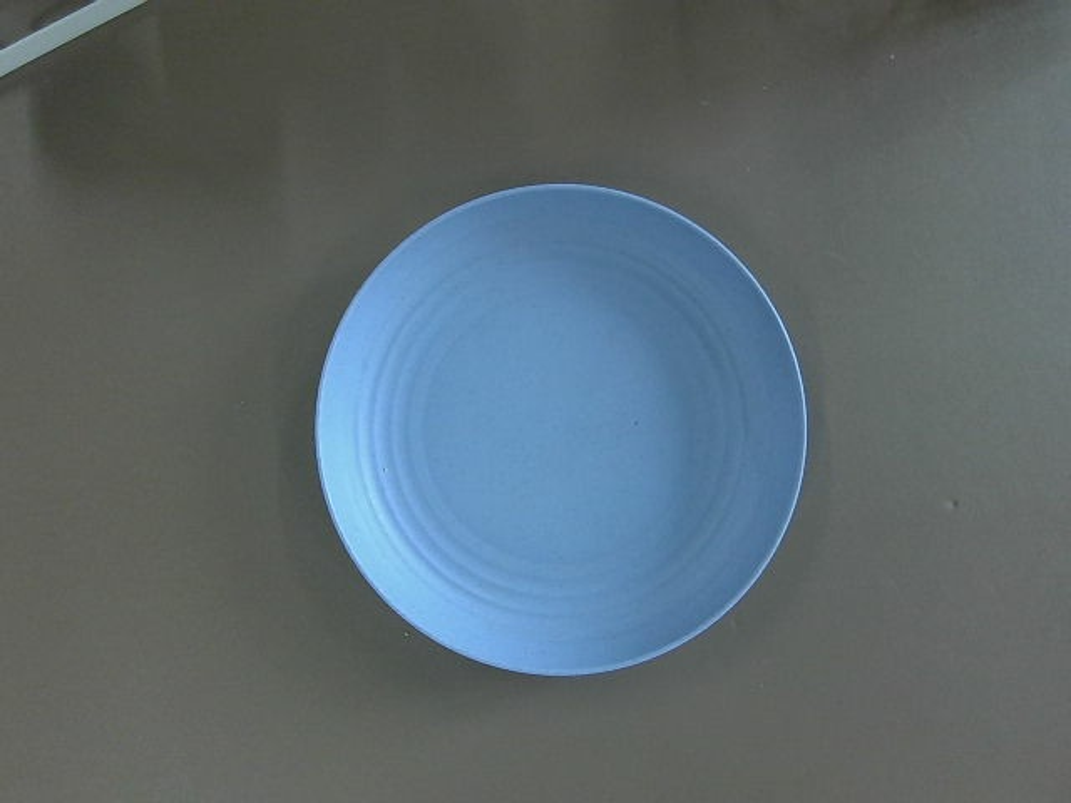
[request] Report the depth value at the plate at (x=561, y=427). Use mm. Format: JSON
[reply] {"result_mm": 381}
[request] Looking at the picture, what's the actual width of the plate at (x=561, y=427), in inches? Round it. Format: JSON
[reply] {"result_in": 9}
